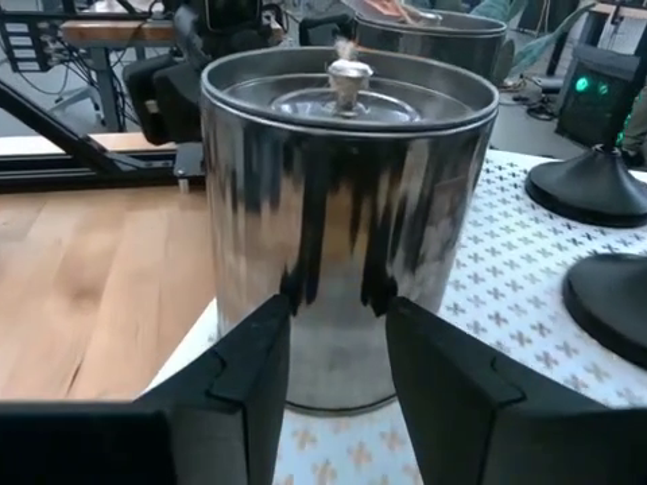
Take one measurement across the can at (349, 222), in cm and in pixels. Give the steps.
Actual size ≈ 9.4 cm
Edge pixels: (349, 62), (349, 411)
Size in pixels = 411 - 62 = 349 px
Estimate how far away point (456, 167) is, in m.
0.09
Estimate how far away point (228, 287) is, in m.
0.12
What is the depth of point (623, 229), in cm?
22.8
